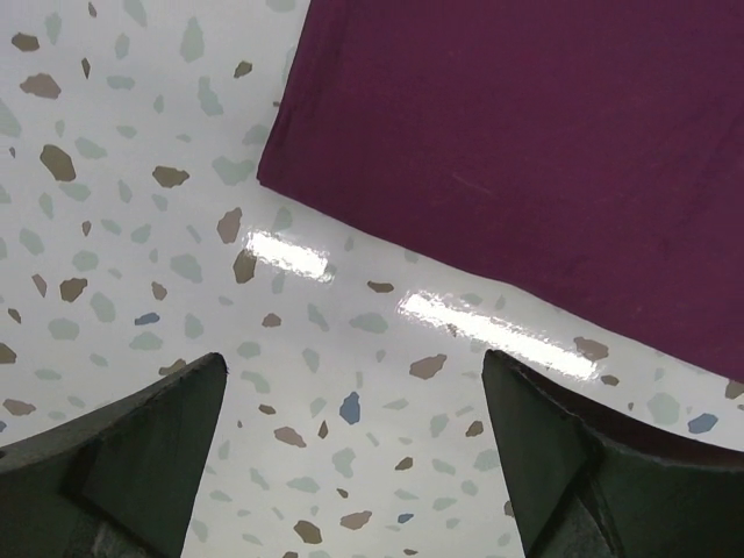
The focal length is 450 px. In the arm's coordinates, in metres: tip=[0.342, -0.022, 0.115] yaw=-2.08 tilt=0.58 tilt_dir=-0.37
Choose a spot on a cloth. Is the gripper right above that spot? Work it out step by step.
Cloth: pixel (543, 145)
Where the gripper would land: (379, 279)
Error right in the picture ≈ 0.079 m
Error up in the picture ≈ 0.070 m
Picture right, in the arm's axes = (cos(yaw), sin(yaw)) = (cos(-2.08), sin(-2.08)) = (-0.487, -0.873)
Picture up, in the arm's axes = (-sin(yaw), cos(yaw)) = (0.873, -0.487)
Move = error right × picture right + error up × picture up = 0.079 × (-0.487, -0.873) + 0.070 × (0.873, -0.487) = (0.023, -0.103) m
Goal = tip + move = (0.342, -0.022) + (0.023, -0.103) = (0.365, -0.125) m
Length of the move = √(0.023² + (-0.103)²) = 0.106 m
Lined up (within 0.02 m)? 0.106 ≥ 0.02, so no
